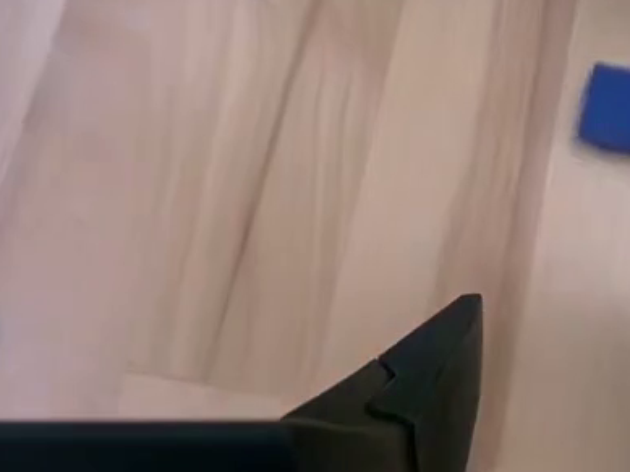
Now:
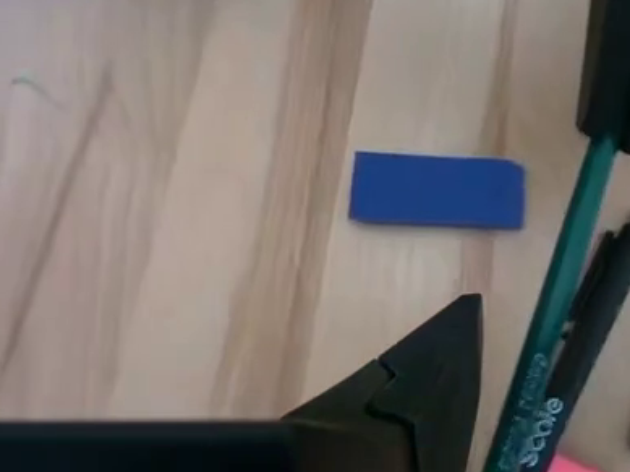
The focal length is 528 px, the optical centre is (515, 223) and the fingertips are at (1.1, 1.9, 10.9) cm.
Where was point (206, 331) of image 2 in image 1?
[421, 252]
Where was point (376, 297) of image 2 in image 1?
[599, 232]
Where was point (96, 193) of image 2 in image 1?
[313, 102]
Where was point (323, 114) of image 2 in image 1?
[542, 15]
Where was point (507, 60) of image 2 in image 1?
out of view
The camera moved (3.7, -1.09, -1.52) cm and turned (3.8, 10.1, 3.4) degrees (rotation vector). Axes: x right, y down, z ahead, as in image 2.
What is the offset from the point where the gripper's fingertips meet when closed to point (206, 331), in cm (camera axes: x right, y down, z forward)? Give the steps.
Match in image 1: (421, 252)
Lens distortion: small
With the camera's turn undone = (421, 252) rotated by (-3.8, -10.1, -3.4) degrees = (323, 298)
Parallax in x = 323 - 206 = 117 px
Pixels from centre = 323 - 515 = -192 px
Depth = (focal length * move right - pixels from centre * move ahead) / parallax = (528 * 3.7 - (-192) * (-1.52)) / 117 = (1953.6 - 291.84) / 117 = 1661.76 / 117 = 14.2 cm
Right of the camera = (x - centre x) * depth / focal length = (206 - 515) * 14.2 / 528 = -8.3 cm
Down from the camera = (y - centre y) * depth / focal length = (331 - 223) * 14.2 / 528 = 2.9 cm
From the fingertips = (right, down, depth) - fingertips = (-8.3, 2.9, 14.2) - (1.1, 1.9, 10.9) = (-9.4, 1.0, 3.3) cm
If I closed now, would that point be between the fingertips? no
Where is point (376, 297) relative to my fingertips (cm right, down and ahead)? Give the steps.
Match in image 1: (599, 232)
Lens distortion: small
With the camera's turn undone = (599, 232) rotated by (-3.8, -10.1, -3.4) degrees = (507, 265)
Parallax in x = 507 - 376 = 131 px
Pixels from centre = 507 - 515 = -8 px
Depth = (focal length * move right - pixels from centre * move ahead) / parallax = (528 * 3.7 - (-8) * (-1.52)) / 131 = (1953.6 - 12.16) / 131 = 1941.44 / 131 = 14.8 cm
Right of the camera = (x - centre x) * depth / focal length = (376 - 515) * 14.8 / 528 = -3.9 cm
Down from the camera = (y - centre y) * depth / focal length = (297 - 223) * 14.8 / 528 = 2.1 cm
From the fingertips = (right, down, depth) - fingertips = (-3.9, 2.1, 14.8) - (1.1, 1.9, 10.9) = (-5.0, 0.2, 3.9) cm
If I closed now, would that point be between the fingertips? no
